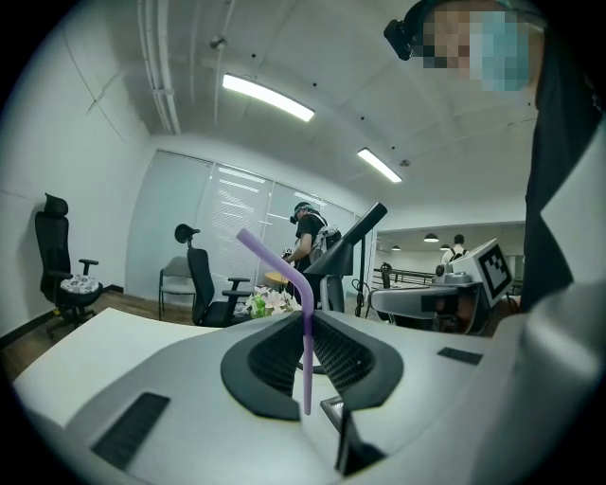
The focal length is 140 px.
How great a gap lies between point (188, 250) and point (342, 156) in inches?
138.68

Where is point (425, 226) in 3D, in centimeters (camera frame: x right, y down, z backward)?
(299.3, -37.5, -291.2)

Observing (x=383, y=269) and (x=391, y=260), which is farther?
(x=391, y=260)

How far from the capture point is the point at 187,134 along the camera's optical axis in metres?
1.733

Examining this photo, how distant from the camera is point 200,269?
3.483 feet

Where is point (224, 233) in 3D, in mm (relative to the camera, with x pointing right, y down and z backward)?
(-1289, -138, -2142)

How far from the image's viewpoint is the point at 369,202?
3977mm

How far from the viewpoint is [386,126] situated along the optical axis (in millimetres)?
2159

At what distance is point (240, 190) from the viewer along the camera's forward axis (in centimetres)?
226.3

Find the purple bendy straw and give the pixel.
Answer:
(306, 365)

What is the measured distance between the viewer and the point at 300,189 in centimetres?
280.8

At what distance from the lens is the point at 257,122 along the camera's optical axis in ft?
7.569

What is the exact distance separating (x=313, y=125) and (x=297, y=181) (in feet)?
3.920

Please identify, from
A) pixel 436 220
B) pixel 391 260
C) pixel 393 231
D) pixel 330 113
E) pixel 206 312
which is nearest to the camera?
pixel 206 312

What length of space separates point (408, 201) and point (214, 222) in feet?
14.980

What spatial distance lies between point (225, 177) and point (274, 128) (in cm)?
149.8

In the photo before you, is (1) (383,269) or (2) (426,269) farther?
(2) (426,269)

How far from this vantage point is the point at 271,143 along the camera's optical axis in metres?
2.504
